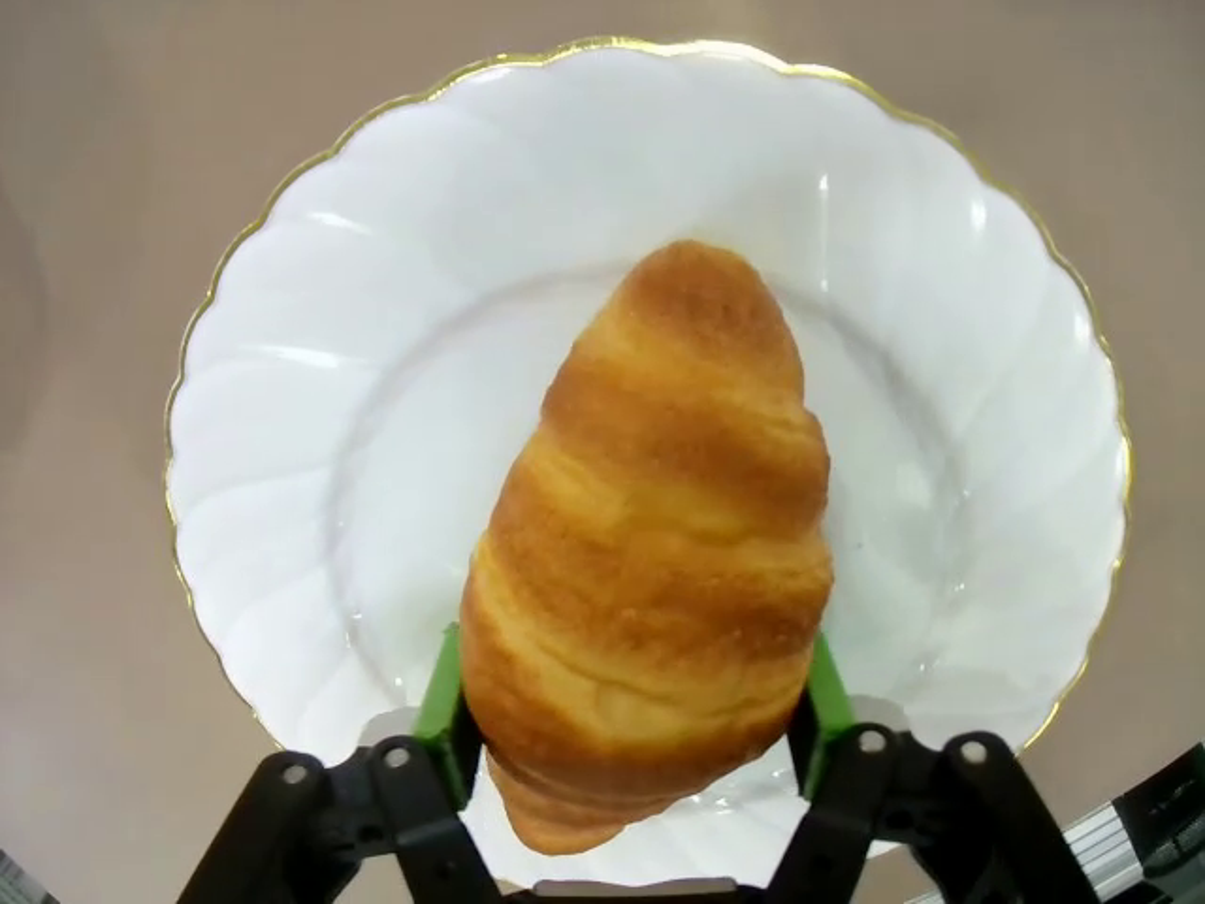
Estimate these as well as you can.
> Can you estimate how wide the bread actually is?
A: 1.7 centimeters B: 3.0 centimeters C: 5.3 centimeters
C
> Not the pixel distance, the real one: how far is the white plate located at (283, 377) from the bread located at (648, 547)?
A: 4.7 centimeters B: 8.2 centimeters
B
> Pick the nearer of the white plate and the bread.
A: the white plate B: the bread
B
